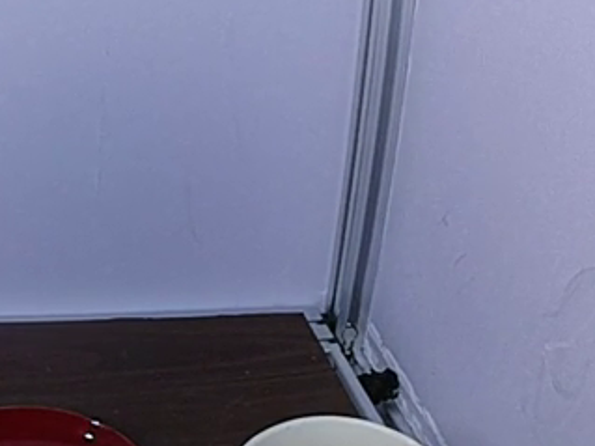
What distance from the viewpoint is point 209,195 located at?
1.611 feet

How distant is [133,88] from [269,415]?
0.821 ft

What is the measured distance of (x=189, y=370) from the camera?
1.386 ft

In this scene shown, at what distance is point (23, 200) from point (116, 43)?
0.14 meters

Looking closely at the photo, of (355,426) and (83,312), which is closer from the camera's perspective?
(355,426)

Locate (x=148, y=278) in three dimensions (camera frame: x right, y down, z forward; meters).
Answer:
(-0.120, 0.045, 0.501)

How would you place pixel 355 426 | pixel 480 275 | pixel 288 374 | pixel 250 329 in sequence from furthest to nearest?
pixel 250 329
pixel 288 374
pixel 480 275
pixel 355 426

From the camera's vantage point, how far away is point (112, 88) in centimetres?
44.2

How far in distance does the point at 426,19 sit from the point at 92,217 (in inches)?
11.54

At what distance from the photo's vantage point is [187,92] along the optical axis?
1.508 feet

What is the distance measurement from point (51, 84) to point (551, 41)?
333 millimetres

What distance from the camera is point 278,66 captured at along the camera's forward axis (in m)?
0.47

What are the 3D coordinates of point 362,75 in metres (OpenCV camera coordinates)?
(0.052, -0.116, 0.489)

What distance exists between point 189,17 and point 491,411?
0.34 meters

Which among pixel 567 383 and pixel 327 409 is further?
pixel 327 409

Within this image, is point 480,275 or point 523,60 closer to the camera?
point 523,60

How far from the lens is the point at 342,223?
0.53 metres

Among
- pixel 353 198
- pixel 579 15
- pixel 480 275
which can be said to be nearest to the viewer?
pixel 579 15

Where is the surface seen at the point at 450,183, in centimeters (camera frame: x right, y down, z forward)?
(10.3, -2.7, 42.1)

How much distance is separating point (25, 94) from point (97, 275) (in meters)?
0.15

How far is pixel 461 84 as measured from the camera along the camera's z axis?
0.40 meters

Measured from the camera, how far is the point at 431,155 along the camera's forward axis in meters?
0.44

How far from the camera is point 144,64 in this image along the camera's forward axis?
1.456ft
